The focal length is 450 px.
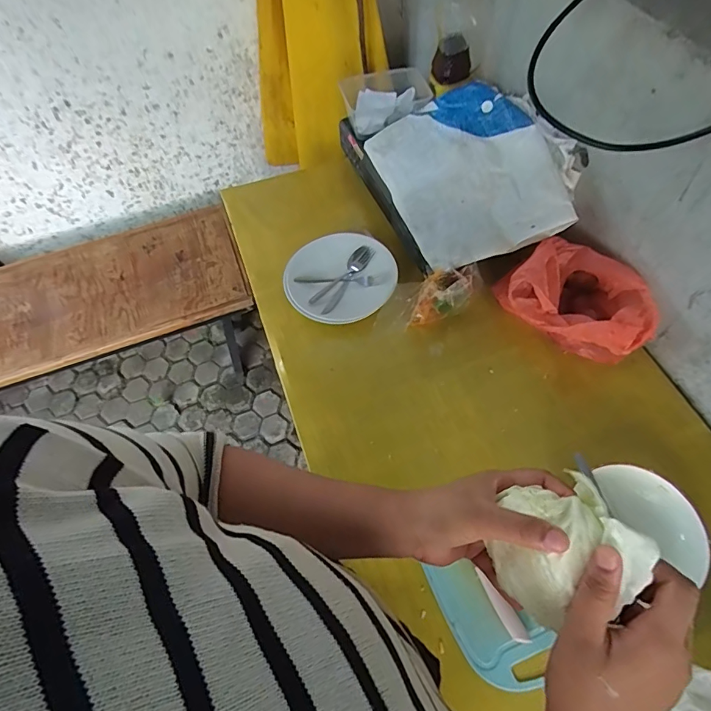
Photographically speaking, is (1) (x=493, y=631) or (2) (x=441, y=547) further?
(1) (x=493, y=631)

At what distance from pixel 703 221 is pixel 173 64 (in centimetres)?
112.7

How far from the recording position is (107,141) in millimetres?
1172

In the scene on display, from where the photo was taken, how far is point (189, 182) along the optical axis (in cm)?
135.3

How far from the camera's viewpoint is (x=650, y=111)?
0.620 m

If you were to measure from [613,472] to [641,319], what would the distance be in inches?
9.55

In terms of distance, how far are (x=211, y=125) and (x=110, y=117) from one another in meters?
0.245

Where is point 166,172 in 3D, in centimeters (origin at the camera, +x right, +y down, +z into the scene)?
(-54.4, -52.6, 130.0)

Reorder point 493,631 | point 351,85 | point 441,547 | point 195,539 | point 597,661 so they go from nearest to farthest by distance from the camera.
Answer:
point 195,539, point 597,661, point 441,547, point 493,631, point 351,85

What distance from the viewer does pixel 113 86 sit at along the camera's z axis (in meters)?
1.062

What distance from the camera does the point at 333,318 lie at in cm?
79.7

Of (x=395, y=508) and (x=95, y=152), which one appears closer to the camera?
(x=395, y=508)

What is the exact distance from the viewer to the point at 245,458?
40.2 centimetres

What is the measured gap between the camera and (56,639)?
16.0 cm

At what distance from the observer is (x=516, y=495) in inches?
13.33

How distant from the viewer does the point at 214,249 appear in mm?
1246

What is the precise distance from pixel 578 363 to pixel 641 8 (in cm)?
49.5

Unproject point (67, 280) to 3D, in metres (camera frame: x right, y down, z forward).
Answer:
(-0.774, -0.201, 1.211)

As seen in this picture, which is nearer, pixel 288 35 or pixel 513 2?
pixel 513 2

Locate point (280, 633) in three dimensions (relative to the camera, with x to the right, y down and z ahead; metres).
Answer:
(-0.036, 0.134, 0.218)

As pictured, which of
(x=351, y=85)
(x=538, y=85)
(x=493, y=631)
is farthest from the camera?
(x=351, y=85)

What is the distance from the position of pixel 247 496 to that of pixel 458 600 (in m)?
0.371

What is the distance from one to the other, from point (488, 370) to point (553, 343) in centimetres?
12.7
